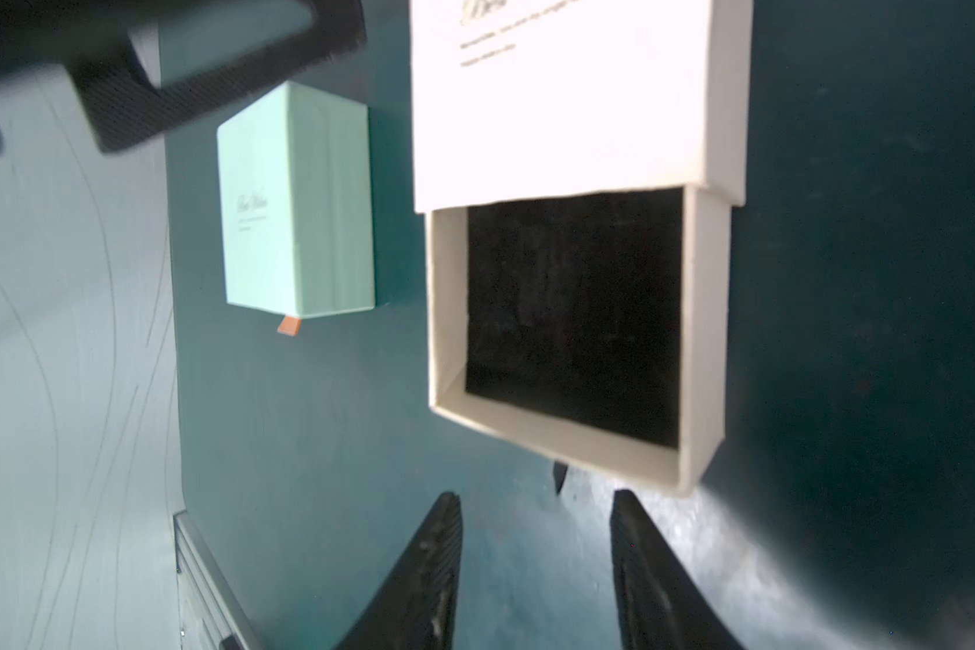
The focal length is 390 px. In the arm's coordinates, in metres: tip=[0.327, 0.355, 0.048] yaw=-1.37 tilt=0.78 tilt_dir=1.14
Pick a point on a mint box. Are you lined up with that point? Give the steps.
Mint box: pixel (298, 207)
Where the gripper would land if it went straight down: (609, 467)
Offset right in the picture ≈ -0.127 m
Offset up in the picture ≈ 0.085 m
Picture right, in the arm's axes = (cos(yaw), sin(yaw)) = (cos(-1.37), sin(-1.37)) = (0.199, -0.980)
Picture up, in the arm's axes = (-sin(yaw), cos(yaw)) = (0.980, 0.199)
Move = offset right · picture right + offset up · picture up = -0.127 · (0.199, -0.980) + 0.085 · (0.980, 0.199) = (0.058, 0.141) m
Goal = tip + move = (0.327, 0.355) + (0.058, 0.141) = (0.385, 0.496) m
Distance to move = √(0.058² + 0.141²) = 0.152 m
Lined up (within 0.02 m)? 0.152 ≥ 0.02, so no
